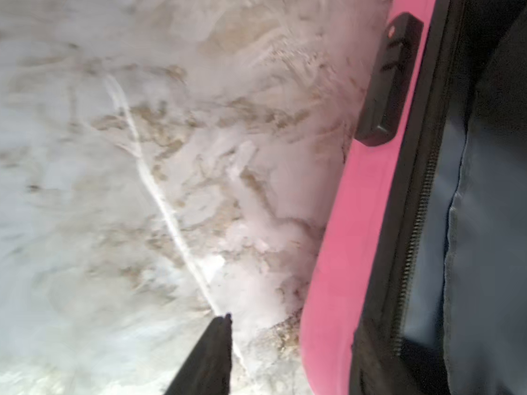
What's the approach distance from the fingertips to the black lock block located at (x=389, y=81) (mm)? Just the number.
113
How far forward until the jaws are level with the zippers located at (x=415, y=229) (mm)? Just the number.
50
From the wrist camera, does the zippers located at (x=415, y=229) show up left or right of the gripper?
right
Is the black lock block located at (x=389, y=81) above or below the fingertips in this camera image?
above
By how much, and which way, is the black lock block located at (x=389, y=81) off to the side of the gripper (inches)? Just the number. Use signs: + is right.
+2.1
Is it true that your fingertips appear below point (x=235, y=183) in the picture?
yes
